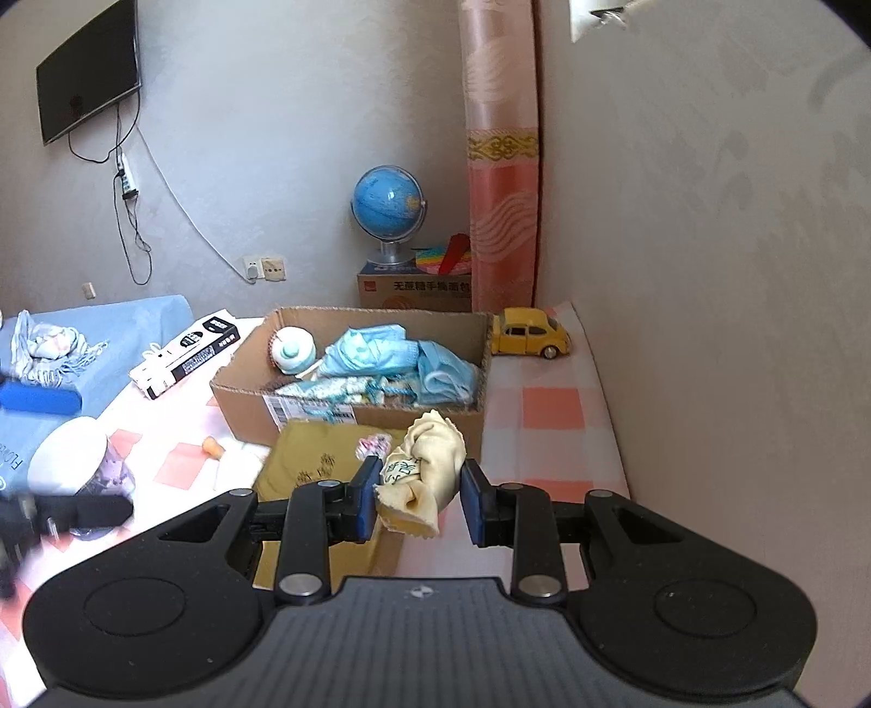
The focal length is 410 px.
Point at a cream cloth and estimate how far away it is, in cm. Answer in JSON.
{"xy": [422, 472], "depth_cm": 13.0}
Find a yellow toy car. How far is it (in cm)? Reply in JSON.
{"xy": [521, 330], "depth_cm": 41.4}
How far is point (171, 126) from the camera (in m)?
1.043
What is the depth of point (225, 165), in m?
1.145
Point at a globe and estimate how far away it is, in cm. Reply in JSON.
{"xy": [388, 205], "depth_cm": 101.0}
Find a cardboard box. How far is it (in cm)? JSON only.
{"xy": [452, 328], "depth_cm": 37.9}
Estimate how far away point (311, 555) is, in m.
0.065
